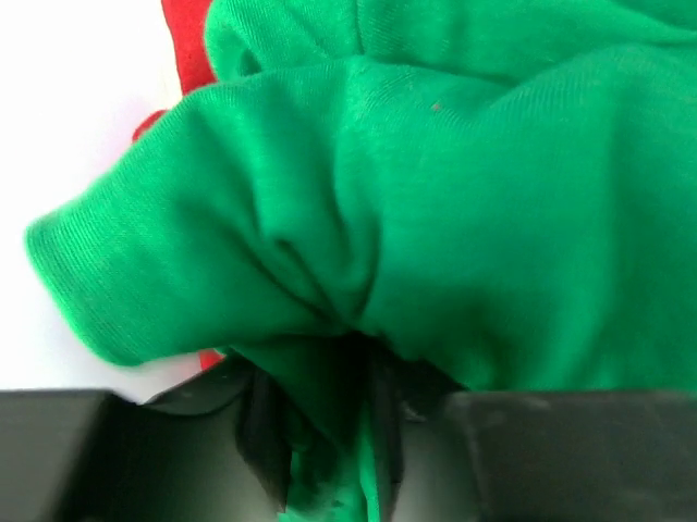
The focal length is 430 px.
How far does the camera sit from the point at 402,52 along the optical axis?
4.03 inches

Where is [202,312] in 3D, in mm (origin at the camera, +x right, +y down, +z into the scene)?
(-30, 9, 87)

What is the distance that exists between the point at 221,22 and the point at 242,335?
76mm

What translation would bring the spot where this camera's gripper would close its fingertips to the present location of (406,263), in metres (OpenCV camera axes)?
(0.018, -0.017, -0.056)

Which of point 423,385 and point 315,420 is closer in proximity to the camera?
point 423,385

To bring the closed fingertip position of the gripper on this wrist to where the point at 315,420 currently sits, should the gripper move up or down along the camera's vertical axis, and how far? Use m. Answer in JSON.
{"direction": "down", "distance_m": 0.023}

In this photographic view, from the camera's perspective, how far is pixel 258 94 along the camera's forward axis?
3.53 inches

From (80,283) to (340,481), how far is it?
0.287 ft

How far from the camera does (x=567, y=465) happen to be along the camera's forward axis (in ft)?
0.114

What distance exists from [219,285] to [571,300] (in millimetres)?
77

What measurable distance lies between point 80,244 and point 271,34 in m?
0.064

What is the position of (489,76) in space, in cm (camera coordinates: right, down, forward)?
(3.4, -4.8, 10.6)

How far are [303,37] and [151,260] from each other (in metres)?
0.063

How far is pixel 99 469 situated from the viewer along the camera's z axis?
0.042 meters

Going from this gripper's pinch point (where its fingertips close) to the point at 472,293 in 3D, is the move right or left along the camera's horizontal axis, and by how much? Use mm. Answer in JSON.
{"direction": "right", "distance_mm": 33}

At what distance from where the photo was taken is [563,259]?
94mm

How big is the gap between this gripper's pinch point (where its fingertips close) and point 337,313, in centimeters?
4.9

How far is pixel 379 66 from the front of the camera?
9.6 cm

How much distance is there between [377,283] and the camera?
96 mm

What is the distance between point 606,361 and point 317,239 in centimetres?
7.1

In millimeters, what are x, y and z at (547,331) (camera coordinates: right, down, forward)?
(44, 14, 96)

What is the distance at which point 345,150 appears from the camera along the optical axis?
0.093 m

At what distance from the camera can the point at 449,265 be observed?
0.092 m
